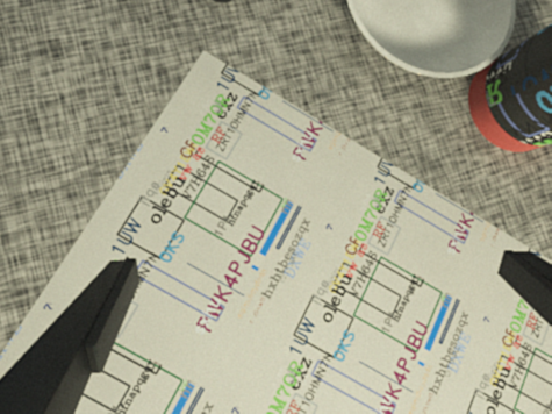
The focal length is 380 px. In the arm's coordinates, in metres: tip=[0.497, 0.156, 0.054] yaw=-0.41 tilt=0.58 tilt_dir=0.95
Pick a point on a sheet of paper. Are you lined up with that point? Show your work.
Sheet of paper: at (293, 276)
Spot straight below the gripper: (255, 258)
Offset right in the image: about 0.021 m
Offset up in the image: about -0.010 m
Image right, in the arm's axes = (cos(yaw), sin(yaw)) = (cos(-0.41), sin(-0.41)) = (0.917, -0.399)
Image up, in the arm's axes = (-sin(yaw), cos(yaw)) = (0.399, 0.917)
Move = offset right * image right + offset up * image up = 0.021 * (0.917, -0.399) + (-0.010) * (0.399, 0.917) = (0.015, -0.018) m
Goal = tip + move = (0.497, 0.156) + (0.015, -0.018) = (0.512, 0.138) m
Length of the move = sqrt(0.015^2 + (-0.018)^2) = 0.023 m
Lined up (within 0.02 m)? 0.023 >= 0.02, so no
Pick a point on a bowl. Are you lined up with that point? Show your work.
Bowl: at (434, 15)
Spot straight below the gripper: (255, 258)
Offset right in the image: about 0.120 m
Offset up in the image: about 0.153 m
Image right, in the arm's axes = (cos(yaw), sin(yaw)) = (cos(-0.41), sin(-0.41)) = (0.917, -0.399)
Image up, in the arm's axes = (-sin(yaw), cos(yaw)) = (0.399, 0.917)
Move = offset right * image right + offset up * image up = 0.120 * (0.917, -0.399) + 0.153 * (0.399, 0.917) = (0.171, 0.092) m
Goal = tip + move = (0.497, 0.156) + (0.171, 0.092) = (0.668, 0.248) m
Length of the move = sqrt(0.171^2 + 0.092^2) = 0.194 m
Lined up (within 0.02 m)? 0.194 >= 0.02, so no
